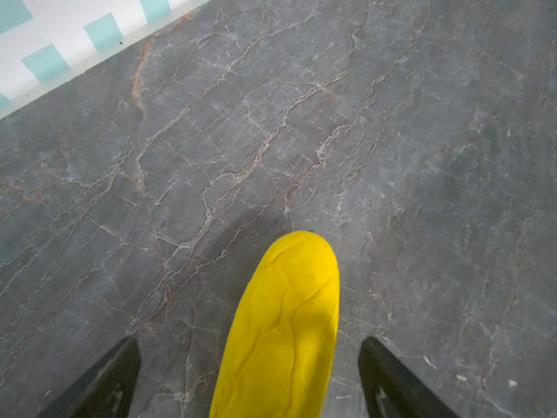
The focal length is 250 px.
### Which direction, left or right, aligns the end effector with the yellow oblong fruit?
right

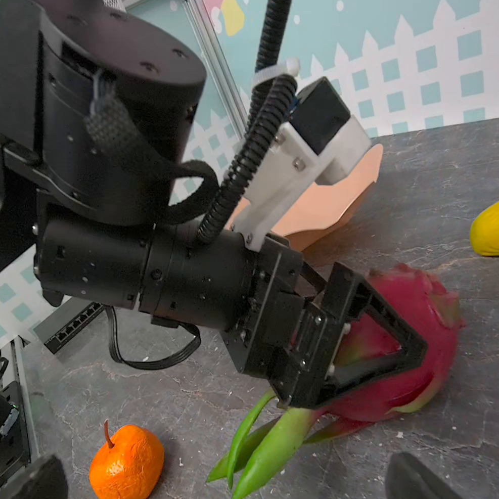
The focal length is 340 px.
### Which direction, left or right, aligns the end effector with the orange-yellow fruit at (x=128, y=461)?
left

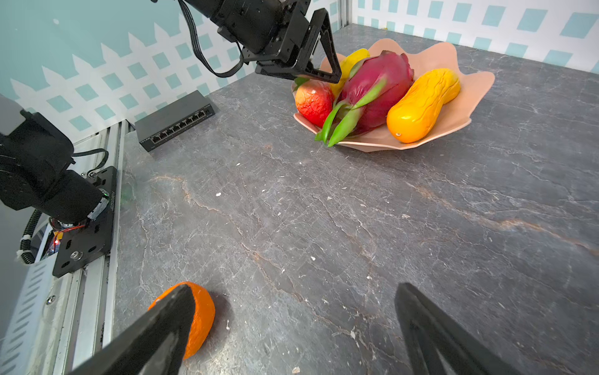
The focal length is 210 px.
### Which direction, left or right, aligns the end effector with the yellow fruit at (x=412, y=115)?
right

